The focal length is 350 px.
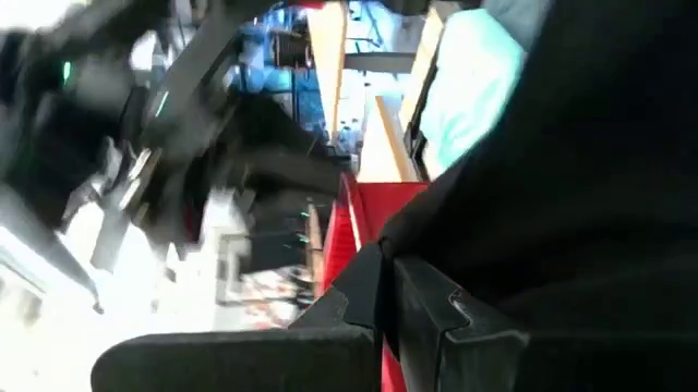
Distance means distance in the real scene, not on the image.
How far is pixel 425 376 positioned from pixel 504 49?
366mm

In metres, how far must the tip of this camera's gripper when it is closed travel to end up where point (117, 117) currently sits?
0.219

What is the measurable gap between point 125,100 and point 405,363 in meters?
0.248

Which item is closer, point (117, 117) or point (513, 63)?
point (117, 117)

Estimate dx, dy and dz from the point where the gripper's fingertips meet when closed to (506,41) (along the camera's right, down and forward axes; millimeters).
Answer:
(148, -181, 248)

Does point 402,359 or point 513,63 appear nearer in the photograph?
point 402,359

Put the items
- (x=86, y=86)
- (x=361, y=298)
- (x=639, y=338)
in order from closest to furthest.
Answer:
(x=639, y=338), (x=361, y=298), (x=86, y=86)

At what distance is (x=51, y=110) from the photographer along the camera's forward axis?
207 mm

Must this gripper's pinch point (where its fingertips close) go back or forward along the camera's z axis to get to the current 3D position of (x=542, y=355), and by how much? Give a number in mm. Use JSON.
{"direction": "back", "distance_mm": 74}

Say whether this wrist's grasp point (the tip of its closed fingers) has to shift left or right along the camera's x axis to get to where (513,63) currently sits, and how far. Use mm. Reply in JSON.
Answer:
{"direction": "right", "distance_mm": 144}

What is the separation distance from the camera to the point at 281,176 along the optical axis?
0.910 ft

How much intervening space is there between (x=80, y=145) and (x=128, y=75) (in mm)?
57

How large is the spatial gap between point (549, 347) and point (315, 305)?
43 mm

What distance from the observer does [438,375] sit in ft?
0.199

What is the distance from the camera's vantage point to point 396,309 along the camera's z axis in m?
0.089

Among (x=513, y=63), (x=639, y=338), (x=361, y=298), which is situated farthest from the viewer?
(x=513, y=63)

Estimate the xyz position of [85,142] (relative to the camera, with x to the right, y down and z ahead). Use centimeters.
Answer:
(-16.7, -3.6, 21.9)

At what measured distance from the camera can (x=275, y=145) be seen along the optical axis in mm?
269

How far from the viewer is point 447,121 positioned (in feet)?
1.523

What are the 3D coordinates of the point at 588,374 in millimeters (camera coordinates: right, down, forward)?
(24, 18, 36)

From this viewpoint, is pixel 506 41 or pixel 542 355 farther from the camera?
pixel 506 41

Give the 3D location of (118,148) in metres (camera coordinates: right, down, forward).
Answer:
(-0.157, -0.035, 0.235)

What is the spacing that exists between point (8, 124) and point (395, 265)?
0.233 m

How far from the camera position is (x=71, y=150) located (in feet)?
0.697

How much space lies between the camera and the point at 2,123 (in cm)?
19.3

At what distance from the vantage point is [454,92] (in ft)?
1.437

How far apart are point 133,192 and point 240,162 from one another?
74 millimetres
